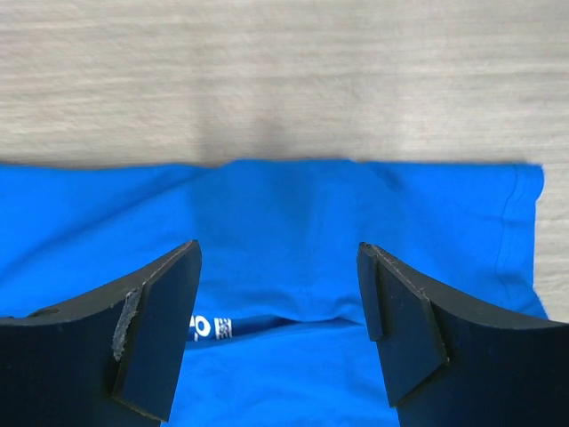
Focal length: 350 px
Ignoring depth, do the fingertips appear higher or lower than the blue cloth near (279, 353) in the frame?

In the frame, the fingertips appear higher than the blue cloth near (279, 353).

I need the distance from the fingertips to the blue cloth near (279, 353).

Measured from the fingertips, the blue cloth is 12.8cm away.

